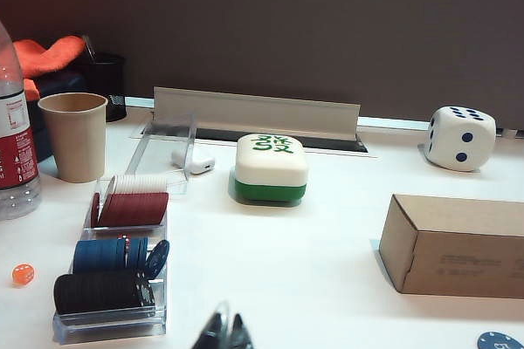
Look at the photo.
<question>Relative to where the hand is now, is the box @ (445, 246) left or right?</question>
<answer>Right.</answer>
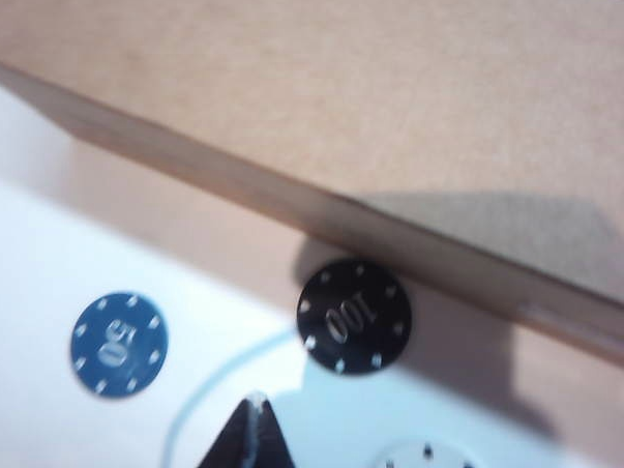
<question>Relative to where the hand is now, is the blue chip @ (119, 344) left or right?</question>
<answer>Left.</answer>
